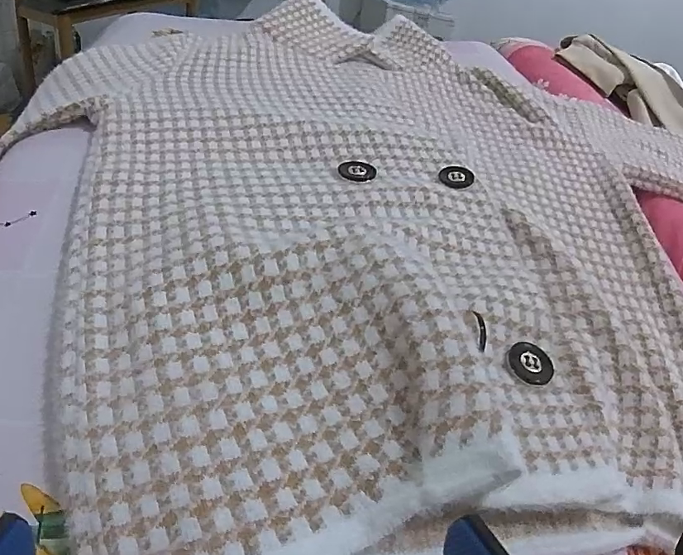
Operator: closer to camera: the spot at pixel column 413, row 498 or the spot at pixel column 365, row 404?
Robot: spot at pixel column 413, row 498
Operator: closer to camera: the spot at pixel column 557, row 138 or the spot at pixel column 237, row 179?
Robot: spot at pixel column 237, row 179
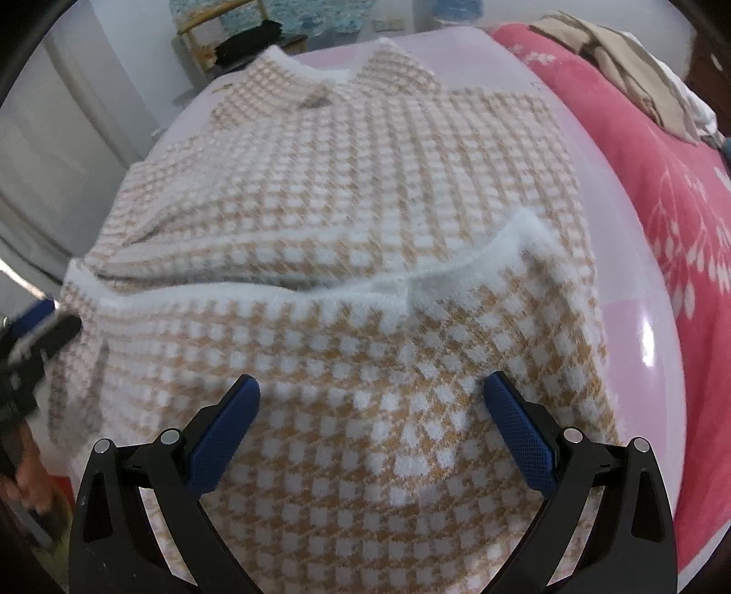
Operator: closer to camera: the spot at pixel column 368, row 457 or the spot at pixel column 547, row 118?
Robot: spot at pixel column 368, row 457
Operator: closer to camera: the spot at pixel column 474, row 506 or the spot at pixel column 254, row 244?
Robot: spot at pixel column 474, row 506
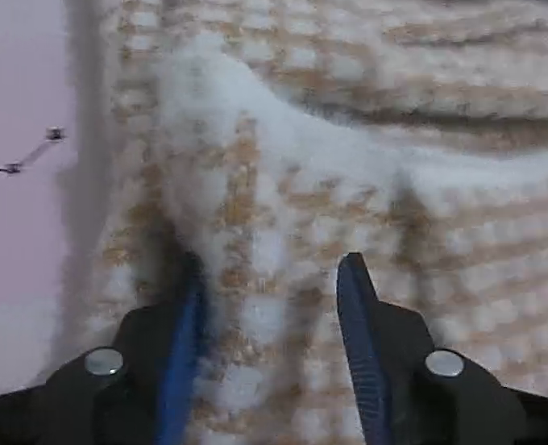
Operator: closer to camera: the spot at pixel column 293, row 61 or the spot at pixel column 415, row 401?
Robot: spot at pixel column 415, row 401
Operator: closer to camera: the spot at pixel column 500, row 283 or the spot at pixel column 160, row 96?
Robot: spot at pixel column 160, row 96
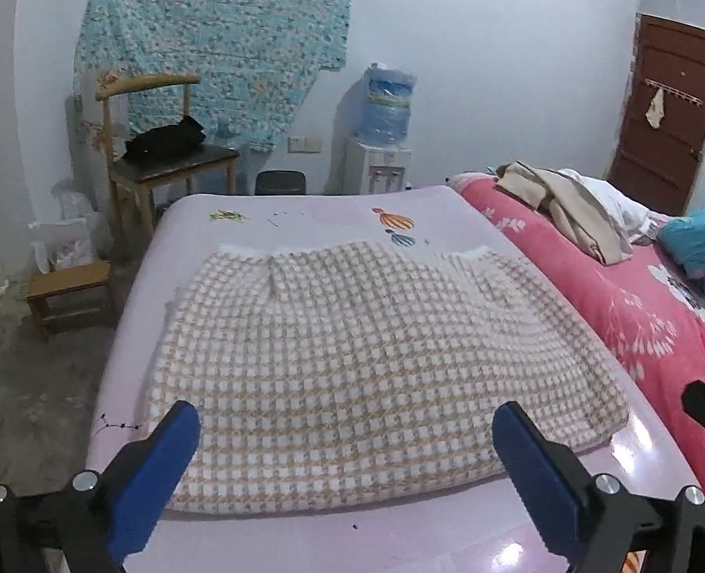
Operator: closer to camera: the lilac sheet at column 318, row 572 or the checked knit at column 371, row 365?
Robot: lilac sheet
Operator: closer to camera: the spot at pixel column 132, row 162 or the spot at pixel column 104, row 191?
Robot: spot at pixel column 132, row 162
